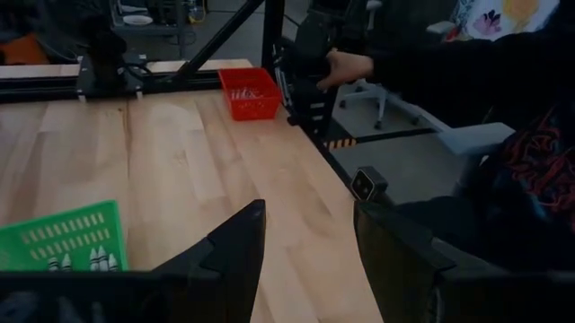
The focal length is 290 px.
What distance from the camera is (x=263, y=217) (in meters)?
0.094

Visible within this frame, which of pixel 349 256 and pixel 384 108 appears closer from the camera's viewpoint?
pixel 349 256

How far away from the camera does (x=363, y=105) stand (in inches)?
101.95

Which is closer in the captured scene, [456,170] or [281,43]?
[281,43]

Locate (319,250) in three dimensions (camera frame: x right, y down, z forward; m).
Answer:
(0.041, 0.118, 0.394)

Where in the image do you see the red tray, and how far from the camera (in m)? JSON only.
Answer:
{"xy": [247, 90], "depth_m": 0.693}

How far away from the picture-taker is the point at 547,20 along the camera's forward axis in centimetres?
166.3

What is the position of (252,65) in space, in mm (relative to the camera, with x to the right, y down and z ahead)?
(-109, -285, 843)

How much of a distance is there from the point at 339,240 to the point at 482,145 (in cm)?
48.6

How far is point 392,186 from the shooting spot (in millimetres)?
1776

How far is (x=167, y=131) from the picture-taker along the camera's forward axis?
0.556 m

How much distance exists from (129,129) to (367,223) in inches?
22.25

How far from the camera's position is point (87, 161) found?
1.527ft

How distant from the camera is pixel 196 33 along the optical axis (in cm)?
311.0

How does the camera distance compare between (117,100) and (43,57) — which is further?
(43,57)

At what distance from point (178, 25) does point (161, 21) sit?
24.5 centimetres

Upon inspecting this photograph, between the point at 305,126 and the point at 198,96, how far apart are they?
261 millimetres

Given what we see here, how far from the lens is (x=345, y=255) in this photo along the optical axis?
394mm
